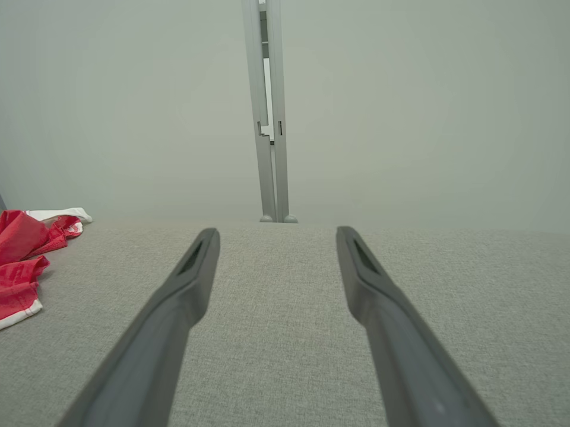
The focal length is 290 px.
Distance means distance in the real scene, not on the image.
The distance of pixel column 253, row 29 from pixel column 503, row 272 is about 0.665 m.
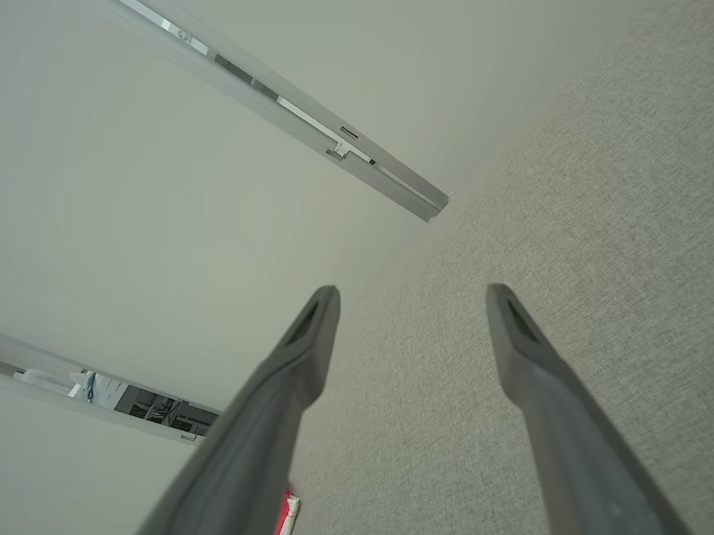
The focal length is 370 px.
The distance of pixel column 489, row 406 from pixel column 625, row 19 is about 0.354 m.
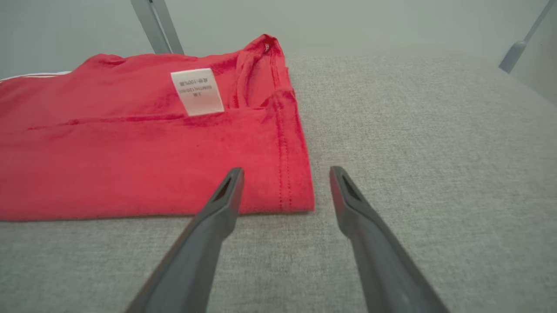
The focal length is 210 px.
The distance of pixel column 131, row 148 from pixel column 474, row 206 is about 0.219 m.
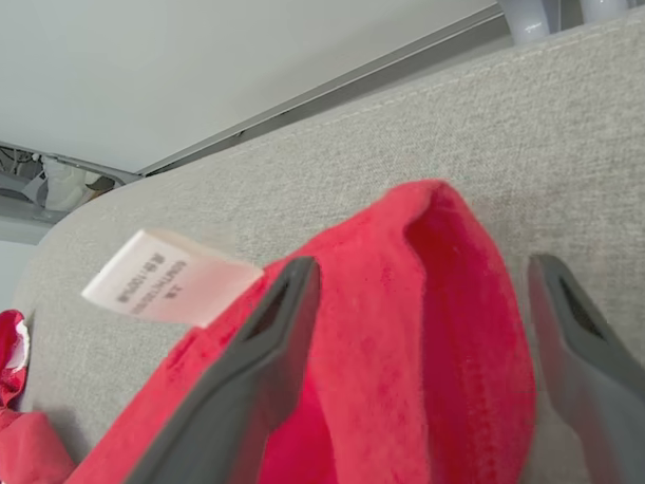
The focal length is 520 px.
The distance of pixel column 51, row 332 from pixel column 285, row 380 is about 0.393 m.
